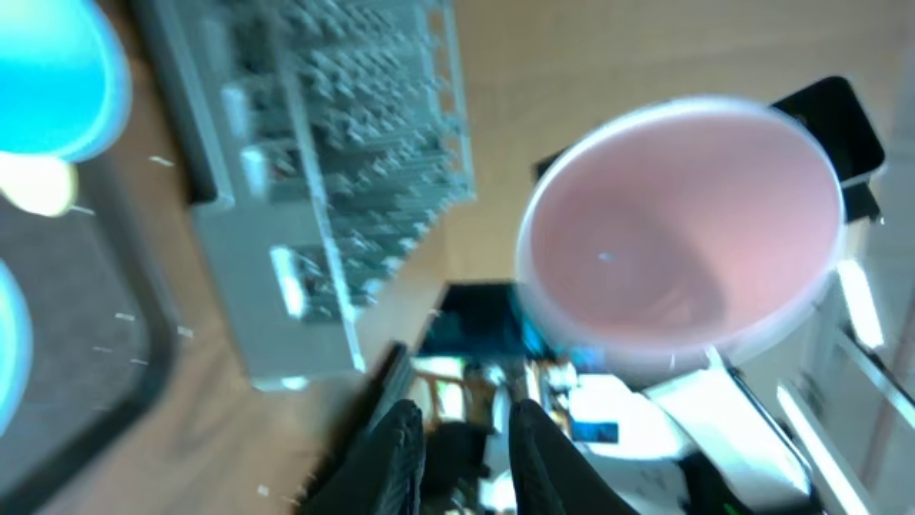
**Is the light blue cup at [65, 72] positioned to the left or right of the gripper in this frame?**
For the light blue cup at [65, 72], it's left.

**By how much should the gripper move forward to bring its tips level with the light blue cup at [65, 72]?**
I'd say 12.5 cm.

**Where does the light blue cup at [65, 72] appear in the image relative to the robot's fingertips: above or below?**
In the image, the light blue cup at [65, 72] is above the robot's fingertips.

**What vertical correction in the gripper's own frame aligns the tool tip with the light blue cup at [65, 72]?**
It's 5.8 cm up.

